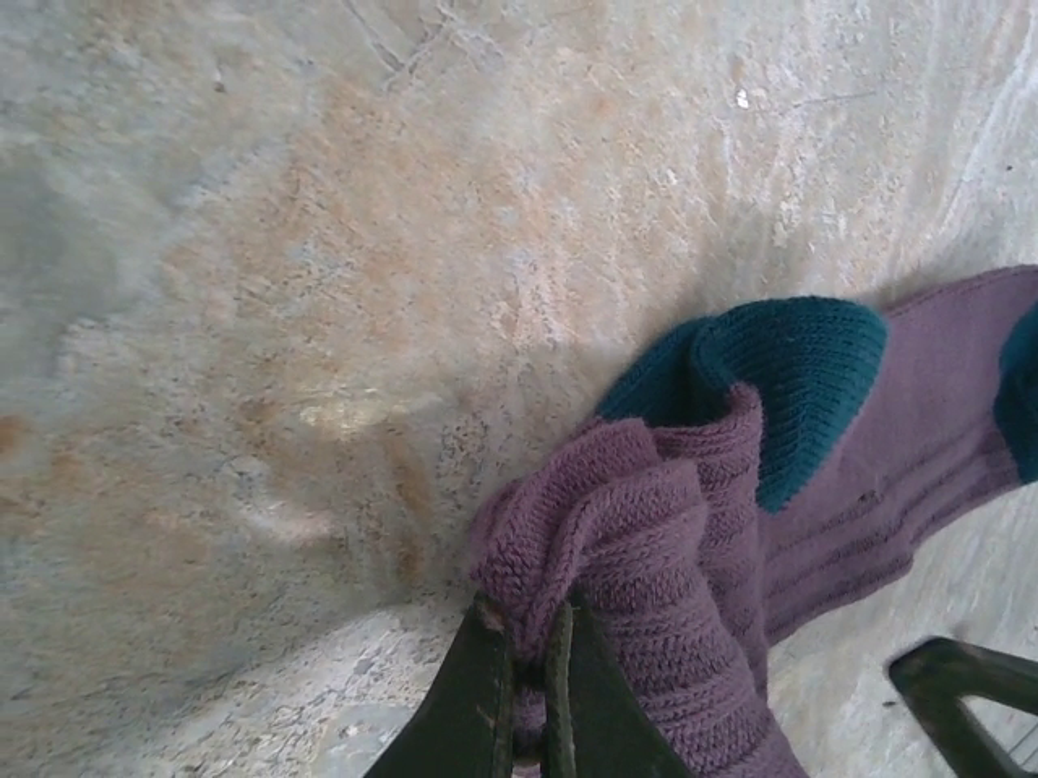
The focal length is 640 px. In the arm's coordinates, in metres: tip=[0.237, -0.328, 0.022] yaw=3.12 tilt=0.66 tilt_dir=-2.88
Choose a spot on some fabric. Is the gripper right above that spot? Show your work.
Fabric: pixel (643, 514)
Spot straight below the gripper: (472, 565)
Offset right in the picture ~ 0.016 m
Offset up in the picture ~ 0.014 m
Picture right, in the arm's axes = (cos(yaw), sin(yaw)) = (cos(3.12), sin(3.12)) = (-1.000, 0.022)
Picture up, in the arm's axes = (-sin(yaw), cos(yaw)) = (-0.022, -1.000)
Move = offset right * picture right + offset up * picture up = 0.016 * (-1.000, 0.022) + 0.014 * (-0.022, -1.000) = (-0.016, -0.014) m
Goal = tip + move = (0.237, -0.328) + (-0.016, -0.014) = (0.221, -0.342) m
Distance to move = sqrt((-0.016)**2 + (-0.014)**2) = 0.021 m
Lined up (within 0.02 m)? 0.021 >= 0.02, so no
